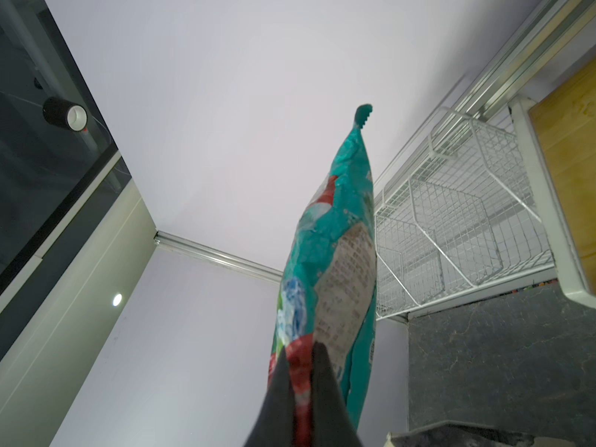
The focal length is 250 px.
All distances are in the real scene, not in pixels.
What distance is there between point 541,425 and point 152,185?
0.929m

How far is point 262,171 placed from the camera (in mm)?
497

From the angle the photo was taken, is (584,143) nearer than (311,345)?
No

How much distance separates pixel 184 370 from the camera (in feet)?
2.469

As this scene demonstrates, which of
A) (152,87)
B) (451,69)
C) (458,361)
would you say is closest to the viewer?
(451,69)

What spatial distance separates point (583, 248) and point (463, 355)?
1.960ft

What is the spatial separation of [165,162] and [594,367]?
0.856 meters

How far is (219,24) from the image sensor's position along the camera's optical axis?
298 millimetres

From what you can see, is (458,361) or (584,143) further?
(458,361)

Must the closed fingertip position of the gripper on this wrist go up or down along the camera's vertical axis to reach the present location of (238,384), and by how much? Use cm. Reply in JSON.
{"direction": "down", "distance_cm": 40.4}

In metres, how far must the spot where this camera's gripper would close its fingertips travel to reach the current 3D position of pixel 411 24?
0.313

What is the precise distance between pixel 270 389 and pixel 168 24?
40.1cm

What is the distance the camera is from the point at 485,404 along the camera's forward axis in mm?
566

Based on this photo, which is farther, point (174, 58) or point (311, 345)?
point (174, 58)

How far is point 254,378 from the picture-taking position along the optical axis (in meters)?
0.786

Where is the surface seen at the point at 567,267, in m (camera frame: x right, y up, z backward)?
(0.188, -0.028, -0.174)

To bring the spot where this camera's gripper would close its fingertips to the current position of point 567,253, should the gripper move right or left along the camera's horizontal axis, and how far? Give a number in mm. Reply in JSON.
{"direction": "right", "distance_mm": 190}

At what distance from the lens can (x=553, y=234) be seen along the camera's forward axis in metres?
0.188

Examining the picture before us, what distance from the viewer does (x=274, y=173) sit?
1.622 feet

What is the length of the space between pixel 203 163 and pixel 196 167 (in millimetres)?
26

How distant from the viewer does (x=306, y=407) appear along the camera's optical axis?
68 mm

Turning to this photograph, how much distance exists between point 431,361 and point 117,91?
0.981 metres

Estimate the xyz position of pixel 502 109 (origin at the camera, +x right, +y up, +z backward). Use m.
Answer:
(0.226, 0.119, -0.271)

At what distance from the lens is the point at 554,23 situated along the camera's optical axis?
20.6 cm

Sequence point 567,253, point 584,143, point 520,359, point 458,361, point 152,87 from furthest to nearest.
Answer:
point 458,361 > point 520,359 > point 152,87 > point 584,143 > point 567,253

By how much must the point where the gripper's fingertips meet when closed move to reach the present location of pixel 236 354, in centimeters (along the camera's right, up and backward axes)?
(-19.3, -33.5, -70.7)

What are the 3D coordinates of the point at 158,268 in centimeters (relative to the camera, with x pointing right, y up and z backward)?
(-46.9, -14.0, -85.4)
